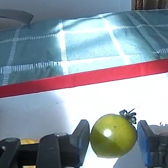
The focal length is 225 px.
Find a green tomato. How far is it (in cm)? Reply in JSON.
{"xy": [113, 139], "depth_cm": 13.2}
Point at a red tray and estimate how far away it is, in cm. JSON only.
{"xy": [91, 74], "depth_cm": 26.0}
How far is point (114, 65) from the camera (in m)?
0.33
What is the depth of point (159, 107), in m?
0.25
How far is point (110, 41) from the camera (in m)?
0.39
